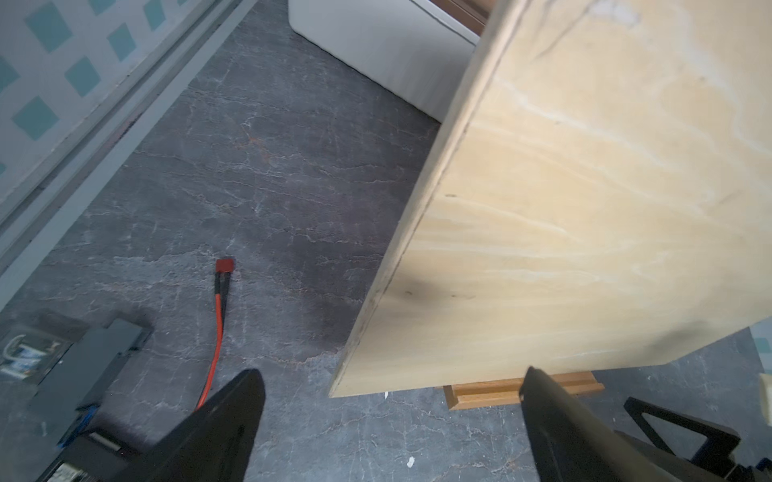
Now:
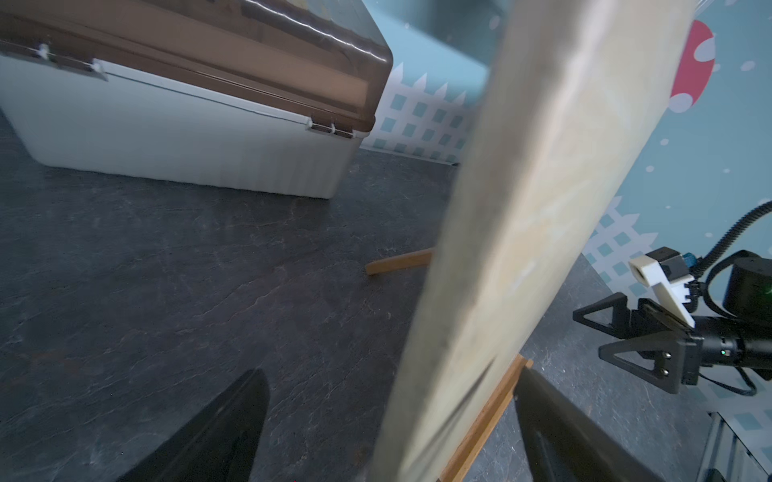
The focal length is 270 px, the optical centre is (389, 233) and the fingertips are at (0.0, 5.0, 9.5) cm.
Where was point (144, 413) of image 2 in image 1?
[286, 203]
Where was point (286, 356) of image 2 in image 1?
[378, 230]
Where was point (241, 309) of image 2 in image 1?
[363, 180]
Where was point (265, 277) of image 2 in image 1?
[387, 169]
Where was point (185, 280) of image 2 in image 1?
[337, 141]
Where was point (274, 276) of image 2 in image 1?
[394, 172]
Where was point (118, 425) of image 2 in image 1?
[273, 201]
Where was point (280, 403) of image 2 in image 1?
[360, 256]
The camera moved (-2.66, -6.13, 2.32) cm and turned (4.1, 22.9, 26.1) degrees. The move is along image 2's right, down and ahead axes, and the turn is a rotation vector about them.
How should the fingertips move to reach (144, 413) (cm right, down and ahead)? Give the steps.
Same point in image 1: (286, 203)
Lens distortion: small, but non-square pixels can throw off triangulation
Depth ≈ 20.0 cm
Right of the camera ≈ -18.3 cm
Down from the camera ≈ 12.5 cm
Offset = (right, down, depth) − fingertips = (-18.3, 12.5, 20.0) − (0.0, 5.0, 9.5) = (-18.3, 7.5, 10.5) cm
Would closing now pinch that exact spot? no
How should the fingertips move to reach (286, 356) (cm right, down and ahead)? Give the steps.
Same point in image 1: (378, 230)
Lens distortion: small, but non-square pixels can throw off triangulation
Depth ≈ 26.7 cm
Right of the camera ≈ -10.3 cm
Down from the camera ≈ 11.4 cm
Offset = (right, down, depth) − fingertips = (-10.3, 11.4, 26.7) − (0.0, 5.0, 9.5) = (-10.3, 6.4, 17.2) cm
Would closing now pinch that exact spot? no
